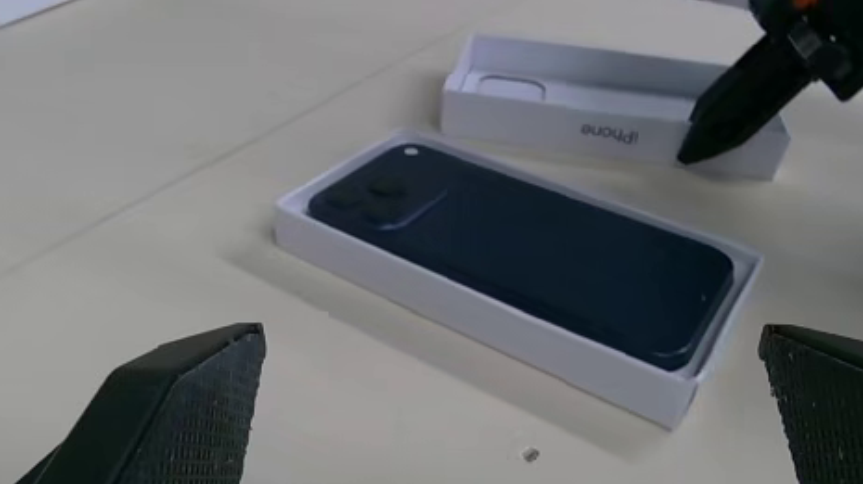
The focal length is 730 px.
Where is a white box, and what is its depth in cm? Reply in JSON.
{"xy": [392, 275], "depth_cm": 26.9}
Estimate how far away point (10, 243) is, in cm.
29.1
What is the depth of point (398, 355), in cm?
25.3
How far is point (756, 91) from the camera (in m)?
0.342
